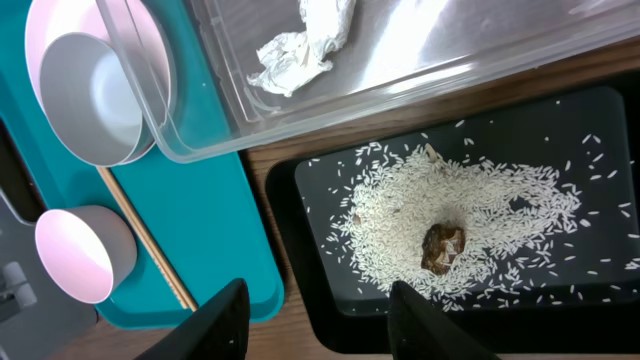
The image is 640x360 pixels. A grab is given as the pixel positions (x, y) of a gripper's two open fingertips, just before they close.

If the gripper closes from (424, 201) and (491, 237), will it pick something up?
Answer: No

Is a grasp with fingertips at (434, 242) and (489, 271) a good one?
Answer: No

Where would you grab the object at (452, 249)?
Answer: [[416, 226], [469, 258]]

